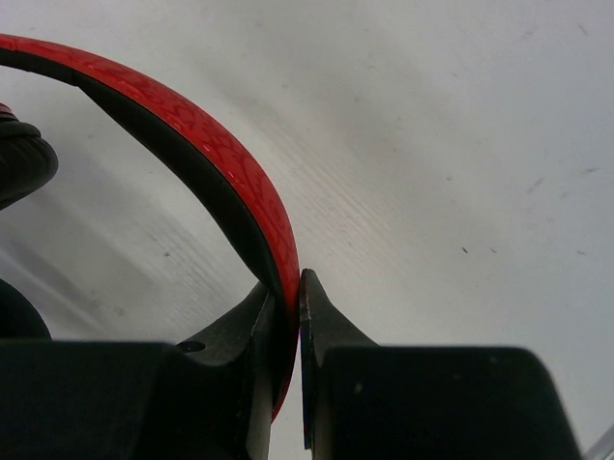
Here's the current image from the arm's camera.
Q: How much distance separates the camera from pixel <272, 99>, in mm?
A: Somewhere near 241 millimetres.
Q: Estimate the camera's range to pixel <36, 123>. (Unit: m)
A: Roughly 0.23 metres from the viewpoint.
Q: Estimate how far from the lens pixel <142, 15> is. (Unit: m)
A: It's roughly 0.23 metres from the lens.
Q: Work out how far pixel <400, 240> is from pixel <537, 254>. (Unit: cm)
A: Approximately 10 centimetres.
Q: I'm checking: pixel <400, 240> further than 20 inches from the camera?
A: No
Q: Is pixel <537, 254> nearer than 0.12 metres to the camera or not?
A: No
